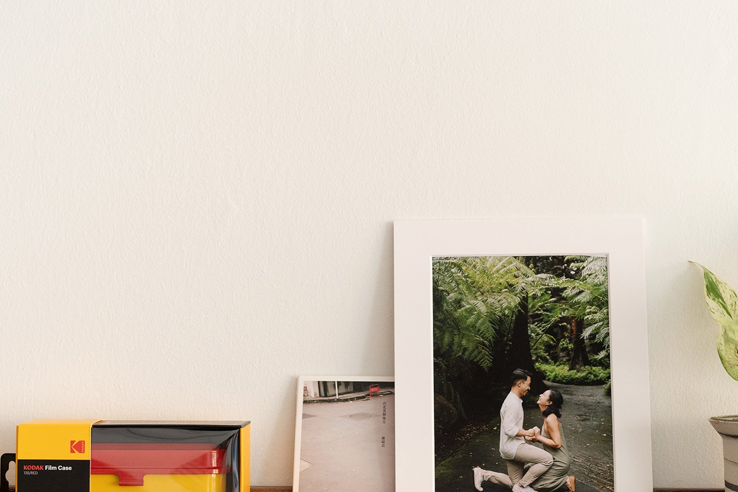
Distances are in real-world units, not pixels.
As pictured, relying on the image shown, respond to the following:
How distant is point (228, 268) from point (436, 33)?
0.39 meters

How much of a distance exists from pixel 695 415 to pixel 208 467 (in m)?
0.56

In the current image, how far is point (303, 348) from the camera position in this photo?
3.03 ft

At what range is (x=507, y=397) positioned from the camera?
2.87 ft

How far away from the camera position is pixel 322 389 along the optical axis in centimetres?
91

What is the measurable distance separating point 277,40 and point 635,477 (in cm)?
68

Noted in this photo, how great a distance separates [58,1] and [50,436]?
0.54 metres

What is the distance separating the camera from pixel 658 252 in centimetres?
88

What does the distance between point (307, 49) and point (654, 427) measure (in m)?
0.62

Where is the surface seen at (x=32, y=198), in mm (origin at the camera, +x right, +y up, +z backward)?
(-412, 58, -981)

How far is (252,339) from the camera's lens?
93 centimetres

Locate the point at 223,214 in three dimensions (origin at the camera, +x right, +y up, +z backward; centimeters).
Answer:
(-18, 4, -95)

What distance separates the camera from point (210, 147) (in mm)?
962

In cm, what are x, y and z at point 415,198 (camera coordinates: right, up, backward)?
(6, 6, -92)

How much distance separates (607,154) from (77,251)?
0.66 m

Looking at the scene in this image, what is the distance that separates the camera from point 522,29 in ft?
3.05

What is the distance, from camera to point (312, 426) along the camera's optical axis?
2.96 feet

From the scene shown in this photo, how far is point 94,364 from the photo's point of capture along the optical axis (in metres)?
0.95
